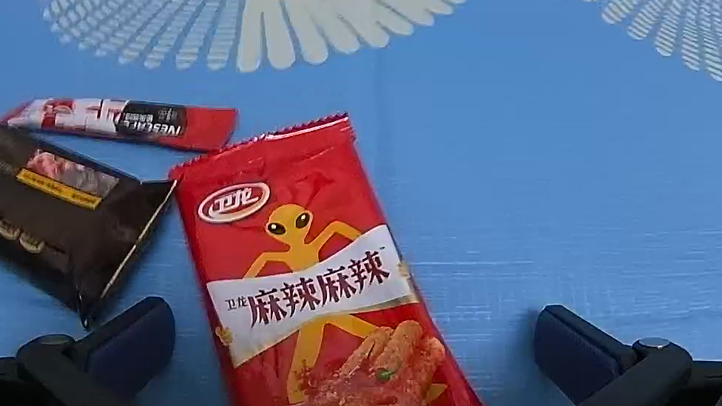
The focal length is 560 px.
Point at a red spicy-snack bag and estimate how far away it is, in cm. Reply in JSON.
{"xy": [338, 361], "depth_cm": 13.1}
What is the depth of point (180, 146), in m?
0.184
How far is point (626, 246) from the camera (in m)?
0.163
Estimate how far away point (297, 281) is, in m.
0.145
